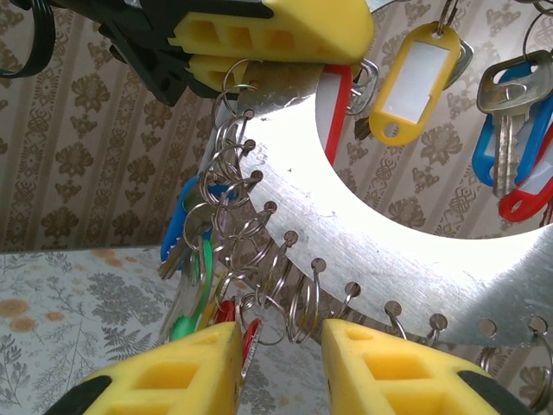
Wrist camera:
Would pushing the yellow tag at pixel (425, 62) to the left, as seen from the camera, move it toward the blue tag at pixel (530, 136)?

No.

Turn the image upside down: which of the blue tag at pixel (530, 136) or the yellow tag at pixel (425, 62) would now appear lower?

The yellow tag.

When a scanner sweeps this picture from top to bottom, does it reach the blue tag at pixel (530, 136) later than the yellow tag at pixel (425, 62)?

Yes.

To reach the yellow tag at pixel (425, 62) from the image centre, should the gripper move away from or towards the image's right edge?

Towards.

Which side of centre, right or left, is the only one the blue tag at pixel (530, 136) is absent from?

Left.

